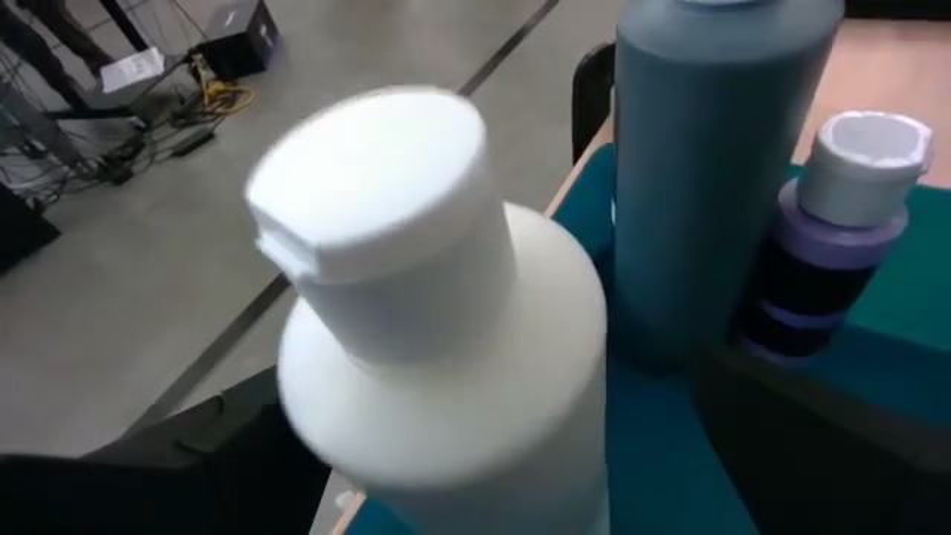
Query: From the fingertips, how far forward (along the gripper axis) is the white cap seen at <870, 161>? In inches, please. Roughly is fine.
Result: 1 in
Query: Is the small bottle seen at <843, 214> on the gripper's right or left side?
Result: Right
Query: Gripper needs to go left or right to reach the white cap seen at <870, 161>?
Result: Right
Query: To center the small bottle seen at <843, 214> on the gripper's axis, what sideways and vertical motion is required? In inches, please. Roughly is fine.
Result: Right 4 in, up 1 in
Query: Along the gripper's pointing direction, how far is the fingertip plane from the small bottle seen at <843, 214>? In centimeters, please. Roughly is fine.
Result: 4 cm
